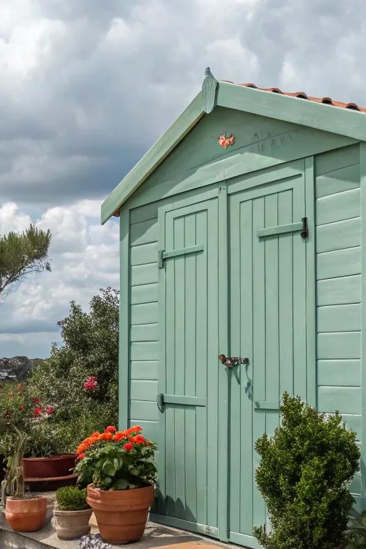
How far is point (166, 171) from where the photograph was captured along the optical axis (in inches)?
223

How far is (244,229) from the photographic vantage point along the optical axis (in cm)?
484

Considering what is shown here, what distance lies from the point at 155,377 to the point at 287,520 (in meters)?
2.43

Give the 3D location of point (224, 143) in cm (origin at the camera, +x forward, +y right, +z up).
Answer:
(508, 31, 95)

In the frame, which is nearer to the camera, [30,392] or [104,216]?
[104,216]

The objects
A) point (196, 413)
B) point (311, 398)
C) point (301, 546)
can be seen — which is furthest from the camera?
point (196, 413)

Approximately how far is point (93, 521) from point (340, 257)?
3003 mm

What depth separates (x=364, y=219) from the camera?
397 centimetres

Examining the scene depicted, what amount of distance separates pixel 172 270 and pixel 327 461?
8.17 feet

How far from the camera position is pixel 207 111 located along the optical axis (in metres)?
5.19

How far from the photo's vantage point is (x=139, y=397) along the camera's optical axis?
5.74 m

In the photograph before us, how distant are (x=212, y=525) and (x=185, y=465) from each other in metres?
0.52

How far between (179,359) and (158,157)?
166cm

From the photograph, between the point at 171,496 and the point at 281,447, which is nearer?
the point at 281,447

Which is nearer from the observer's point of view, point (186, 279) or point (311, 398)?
point (311, 398)

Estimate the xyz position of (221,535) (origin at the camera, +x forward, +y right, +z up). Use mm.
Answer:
(4655, 270, -1852)

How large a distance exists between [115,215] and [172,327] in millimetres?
1332

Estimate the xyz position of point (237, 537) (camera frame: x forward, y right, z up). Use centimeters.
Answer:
(457, 38, -183)

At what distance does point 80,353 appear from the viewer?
419 inches

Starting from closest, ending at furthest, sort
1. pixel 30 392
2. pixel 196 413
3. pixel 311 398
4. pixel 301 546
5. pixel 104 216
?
pixel 301 546
pixel 311 398
pixel 196 413
pixel 104 216
pixel 30 392

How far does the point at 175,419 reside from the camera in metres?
5.26

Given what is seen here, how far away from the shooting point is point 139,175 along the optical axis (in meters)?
5.85

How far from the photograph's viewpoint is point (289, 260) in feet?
14.6
